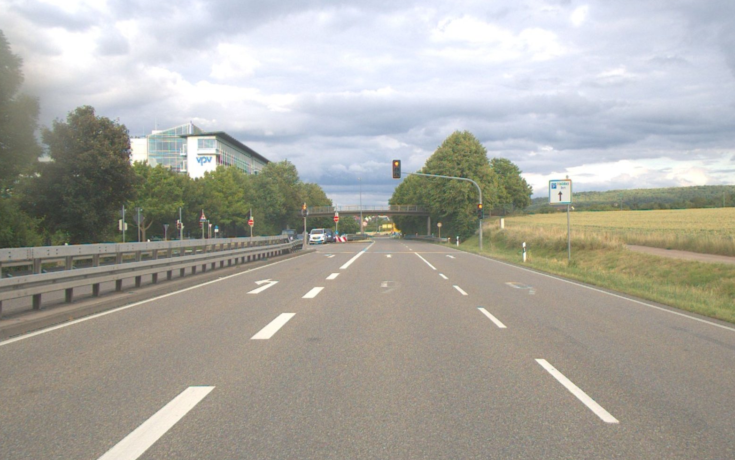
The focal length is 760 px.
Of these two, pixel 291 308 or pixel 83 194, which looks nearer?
pixel 291 308

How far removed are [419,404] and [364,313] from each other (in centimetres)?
707

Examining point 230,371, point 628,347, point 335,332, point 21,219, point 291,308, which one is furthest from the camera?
point 21,219

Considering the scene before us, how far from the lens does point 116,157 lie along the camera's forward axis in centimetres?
4678

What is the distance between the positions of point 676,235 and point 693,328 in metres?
29.8

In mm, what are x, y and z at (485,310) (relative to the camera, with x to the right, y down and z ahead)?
(2235, 1448, 14296)

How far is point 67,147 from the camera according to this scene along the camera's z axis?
4893 cm

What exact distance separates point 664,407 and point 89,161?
43.9 metres

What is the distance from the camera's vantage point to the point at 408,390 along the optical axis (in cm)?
714

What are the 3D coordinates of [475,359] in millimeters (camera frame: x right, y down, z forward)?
(1270, 1452, 8871)

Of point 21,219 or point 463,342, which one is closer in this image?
point 463,342

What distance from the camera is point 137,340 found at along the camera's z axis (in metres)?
10.6

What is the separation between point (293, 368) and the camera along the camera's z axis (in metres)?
8.34

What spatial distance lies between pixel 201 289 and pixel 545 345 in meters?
11.4

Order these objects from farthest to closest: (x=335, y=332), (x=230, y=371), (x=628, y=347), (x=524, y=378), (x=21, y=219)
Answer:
1. (x=21, y=219)
2. (x=335, y=332)
3. (x=628, y=347)
4. (x=230, y=371)
5. (x=524, y=378)

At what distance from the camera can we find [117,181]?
49.3m

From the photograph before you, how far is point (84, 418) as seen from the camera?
629 cm

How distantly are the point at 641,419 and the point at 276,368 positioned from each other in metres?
3.91

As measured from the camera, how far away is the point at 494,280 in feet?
74.7

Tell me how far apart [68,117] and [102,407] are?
1770 inches

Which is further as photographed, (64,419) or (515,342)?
(515,342)

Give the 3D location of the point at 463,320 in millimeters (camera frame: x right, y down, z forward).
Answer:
(1612, 1443, 12614)

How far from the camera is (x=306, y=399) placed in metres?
6.85
